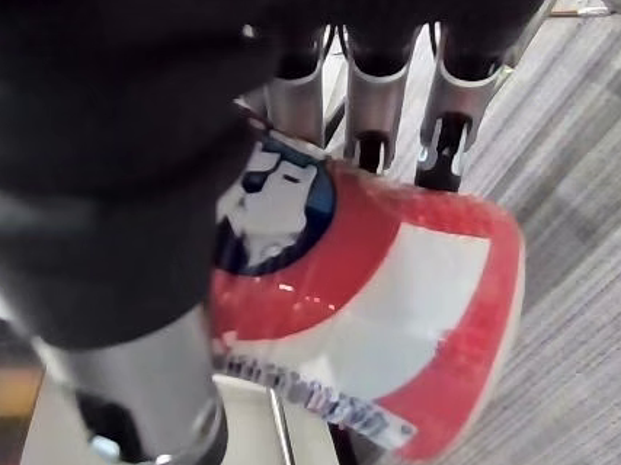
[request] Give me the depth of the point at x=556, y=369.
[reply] 0.657 m
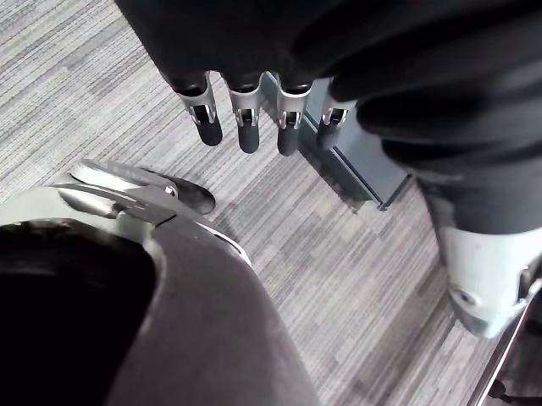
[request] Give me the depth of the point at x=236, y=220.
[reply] 0.610 m
